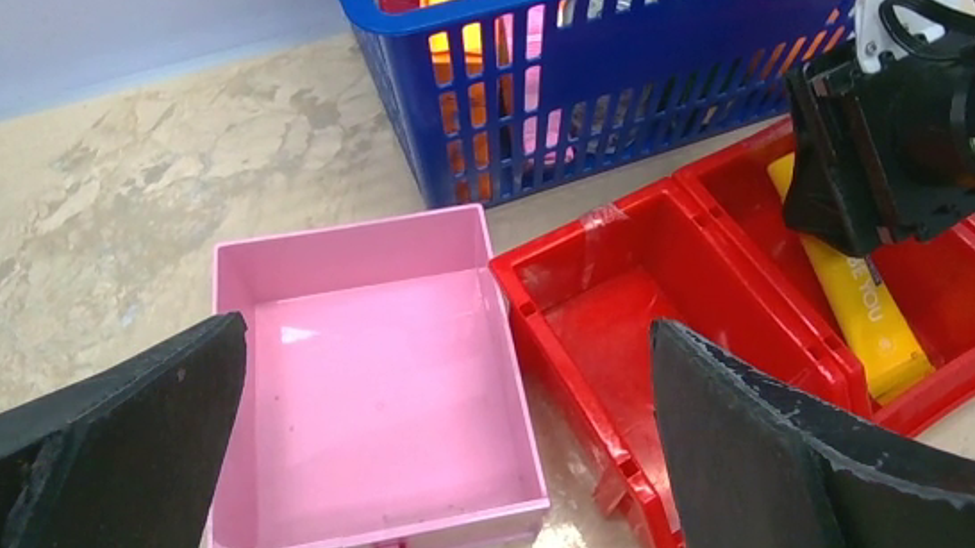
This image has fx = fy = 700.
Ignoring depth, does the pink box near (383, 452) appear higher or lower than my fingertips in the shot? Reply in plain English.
The pink box near (383, 452) is lower in the shot.
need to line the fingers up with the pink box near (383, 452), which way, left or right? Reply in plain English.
With respect to the fingers, the pink box near (383, 452) is located on the left.
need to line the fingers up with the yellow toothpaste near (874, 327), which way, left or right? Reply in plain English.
With respect to the fingers, the yellow toothpaste near (874, 327) is located on the right.
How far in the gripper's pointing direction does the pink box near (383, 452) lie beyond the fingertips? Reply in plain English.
In the gripper's forward direction, the gap from the tips to the pink box near (383, 452) measures 8.0 centimeters.
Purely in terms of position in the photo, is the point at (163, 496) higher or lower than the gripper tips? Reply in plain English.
In the photo, the point at (163, 496) appears lower than the gripper tips.
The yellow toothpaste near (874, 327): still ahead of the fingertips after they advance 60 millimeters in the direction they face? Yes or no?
Yes.
